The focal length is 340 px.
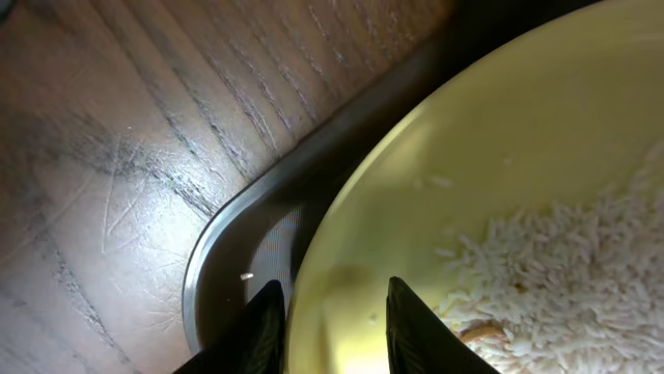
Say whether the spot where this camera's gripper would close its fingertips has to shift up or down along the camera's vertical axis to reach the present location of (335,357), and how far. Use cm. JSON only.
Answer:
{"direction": "down", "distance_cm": 1.8}

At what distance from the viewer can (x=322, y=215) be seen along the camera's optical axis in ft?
0.322

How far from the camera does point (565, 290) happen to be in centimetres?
10.2

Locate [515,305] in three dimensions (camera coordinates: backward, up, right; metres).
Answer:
(-0.103, -0.037, 0.057)

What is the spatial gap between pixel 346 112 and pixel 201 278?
0.212ft

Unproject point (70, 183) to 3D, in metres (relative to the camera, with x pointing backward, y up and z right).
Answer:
(-0.097, 0.001, -0.076)

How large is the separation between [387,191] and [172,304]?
0.257ft

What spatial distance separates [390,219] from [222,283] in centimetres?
5.4

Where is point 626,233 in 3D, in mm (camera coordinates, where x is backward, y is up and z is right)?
(-99, -14, 88)

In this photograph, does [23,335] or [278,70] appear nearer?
[278,70]

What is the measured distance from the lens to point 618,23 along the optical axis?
0.085 meters

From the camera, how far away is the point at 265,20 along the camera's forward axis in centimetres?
8.6

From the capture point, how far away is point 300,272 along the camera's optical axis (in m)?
0.096

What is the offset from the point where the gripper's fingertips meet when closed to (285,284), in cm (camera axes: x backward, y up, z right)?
(-0.8, 0.5, -1.3)

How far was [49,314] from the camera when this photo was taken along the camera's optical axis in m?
0.110

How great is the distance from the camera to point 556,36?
8.6 cm

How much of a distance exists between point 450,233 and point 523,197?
23 millimetres

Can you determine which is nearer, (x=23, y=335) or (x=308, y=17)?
(x=308, y=17)

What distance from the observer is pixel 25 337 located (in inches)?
4.39

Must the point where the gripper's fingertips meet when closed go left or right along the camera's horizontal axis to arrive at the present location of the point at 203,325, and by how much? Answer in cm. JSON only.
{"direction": "left", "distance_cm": 3.9}

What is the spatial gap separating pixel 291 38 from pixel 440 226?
67mm

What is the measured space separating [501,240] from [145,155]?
107 mm

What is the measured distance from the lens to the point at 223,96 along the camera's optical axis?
91 mm

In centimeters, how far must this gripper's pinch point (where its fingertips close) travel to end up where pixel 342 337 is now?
1.4
